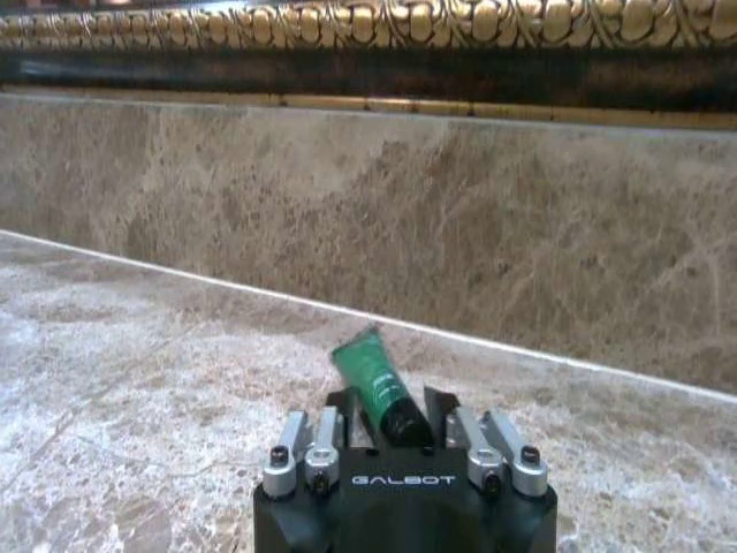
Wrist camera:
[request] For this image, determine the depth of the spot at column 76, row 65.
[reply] Roughly 34.7 cm
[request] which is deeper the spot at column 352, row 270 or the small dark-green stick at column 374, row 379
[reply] The spot at column 352, row 270
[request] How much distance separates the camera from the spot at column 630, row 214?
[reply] Roughly 23.3 cm
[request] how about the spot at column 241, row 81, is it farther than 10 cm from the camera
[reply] Yes
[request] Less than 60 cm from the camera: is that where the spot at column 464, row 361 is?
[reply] Yes
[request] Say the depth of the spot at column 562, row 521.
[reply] Roughly 17.3 cm
